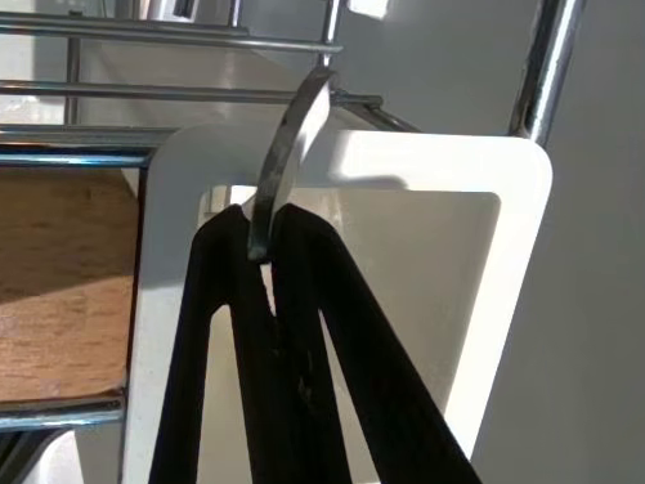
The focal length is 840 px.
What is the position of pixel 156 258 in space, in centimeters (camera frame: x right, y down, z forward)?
(-3.1, 0.3, 15.0)

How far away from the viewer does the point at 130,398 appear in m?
0.161

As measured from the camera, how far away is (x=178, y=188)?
147 mm

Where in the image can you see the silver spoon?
[292, 143]

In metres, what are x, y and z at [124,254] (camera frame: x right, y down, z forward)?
(-0.037, 0.002, 0.149)

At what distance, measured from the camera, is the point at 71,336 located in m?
0.151

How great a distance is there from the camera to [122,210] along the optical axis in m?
0.146

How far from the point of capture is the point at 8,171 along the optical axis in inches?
5.32

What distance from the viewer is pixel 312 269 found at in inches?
4.72

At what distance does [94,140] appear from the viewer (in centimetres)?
14.4

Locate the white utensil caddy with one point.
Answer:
[513,187]

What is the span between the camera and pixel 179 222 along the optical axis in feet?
0.493

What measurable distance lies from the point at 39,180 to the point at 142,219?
0.065 ft
